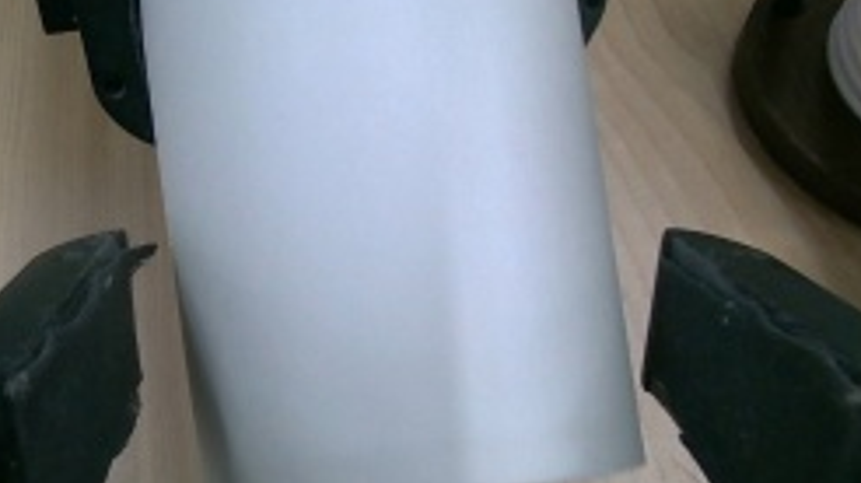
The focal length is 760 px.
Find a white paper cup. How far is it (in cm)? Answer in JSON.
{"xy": [379, 159], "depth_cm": 8.7}
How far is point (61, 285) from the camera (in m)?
0.080
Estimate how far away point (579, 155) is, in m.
0.094
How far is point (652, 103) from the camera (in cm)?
21.5
